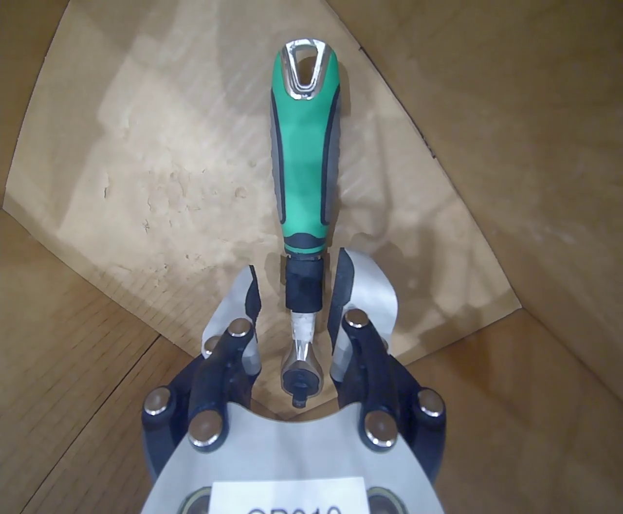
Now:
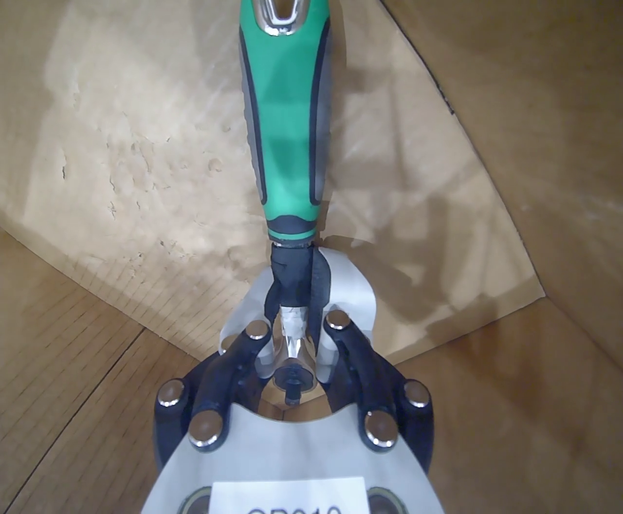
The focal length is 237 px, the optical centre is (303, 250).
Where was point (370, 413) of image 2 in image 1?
on the gripper
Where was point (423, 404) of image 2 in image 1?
on the gripper
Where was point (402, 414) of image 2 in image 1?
on the gripper
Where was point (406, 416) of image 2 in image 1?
on the gripper
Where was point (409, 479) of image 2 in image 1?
on the gripper
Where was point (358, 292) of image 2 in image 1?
moved
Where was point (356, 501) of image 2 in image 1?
on the gripper
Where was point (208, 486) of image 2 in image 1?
on the gripper
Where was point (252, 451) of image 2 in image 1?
on the gripper
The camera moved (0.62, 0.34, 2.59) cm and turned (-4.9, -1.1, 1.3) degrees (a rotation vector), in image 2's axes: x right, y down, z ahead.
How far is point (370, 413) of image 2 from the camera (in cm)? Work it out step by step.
Same point in image 1: it moves with the camera, so can't triangulate
Depth by eye ≈ 5.8 cm
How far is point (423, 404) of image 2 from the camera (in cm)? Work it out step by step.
Same point in image 1: it moves with the camera, so can't triangulate
Depth by eye ≈ 6.4 cm
